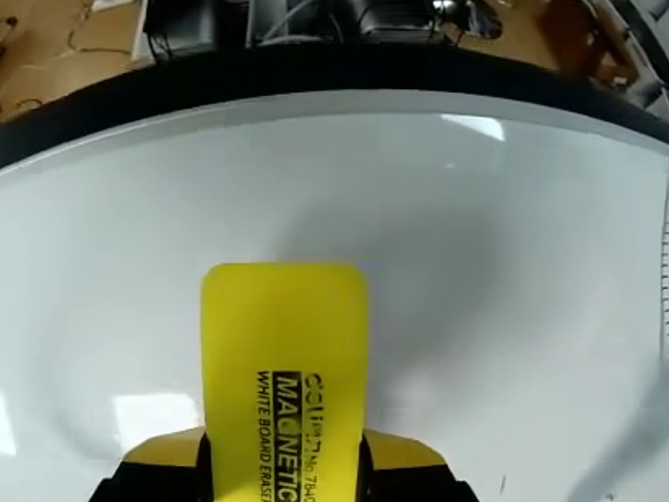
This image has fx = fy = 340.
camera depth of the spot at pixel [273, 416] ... 0.084 m
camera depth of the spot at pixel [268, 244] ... 0.162 m
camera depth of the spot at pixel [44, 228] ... 0.148 m
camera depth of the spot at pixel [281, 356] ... 0.087 m
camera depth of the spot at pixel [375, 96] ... 0.181 m
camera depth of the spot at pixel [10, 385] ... 0.129 m
